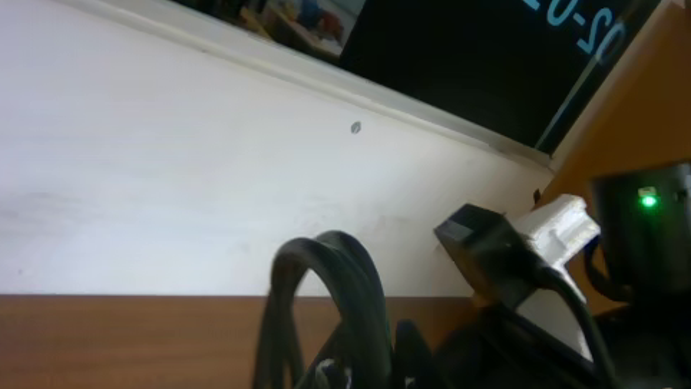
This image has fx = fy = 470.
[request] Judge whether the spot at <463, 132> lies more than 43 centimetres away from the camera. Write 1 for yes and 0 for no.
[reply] 1
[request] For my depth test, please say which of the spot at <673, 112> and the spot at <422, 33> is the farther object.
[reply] the spot at <673, 112>
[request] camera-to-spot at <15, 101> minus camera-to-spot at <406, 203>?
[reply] -35.5 centimetres
